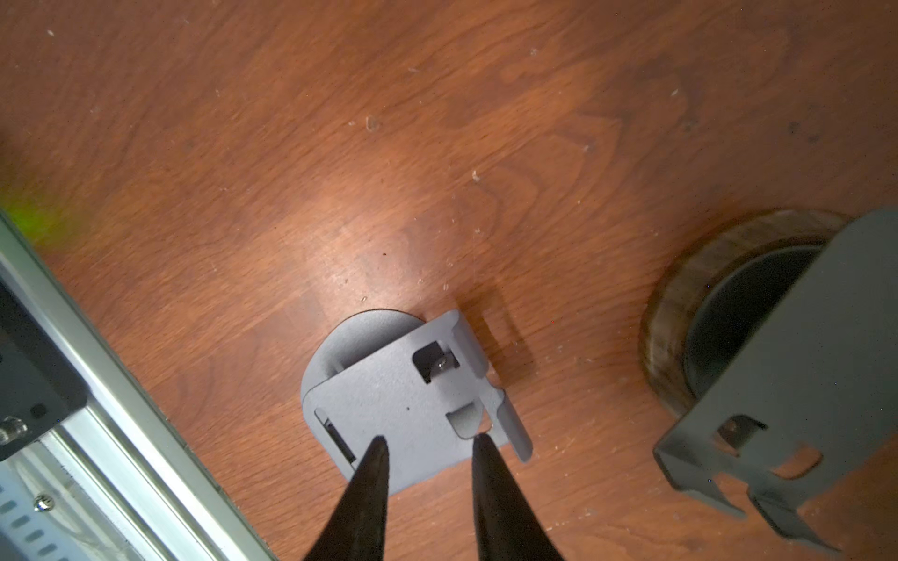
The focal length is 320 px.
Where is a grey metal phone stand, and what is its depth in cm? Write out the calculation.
Position in the image: (394, 378)
Endpoints: (305, 420), (486, 376)
Span in pixels = √((486 − 305)² + (420 − 376)²) = 186 px
True span ≈ 8.2 cm
Depth = focal length × true span / span in pixels = 320 × 8.2 / 186 = 14.1 cm
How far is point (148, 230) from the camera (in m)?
0.142
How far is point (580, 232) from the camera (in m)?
0.127
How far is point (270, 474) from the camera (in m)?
0.171
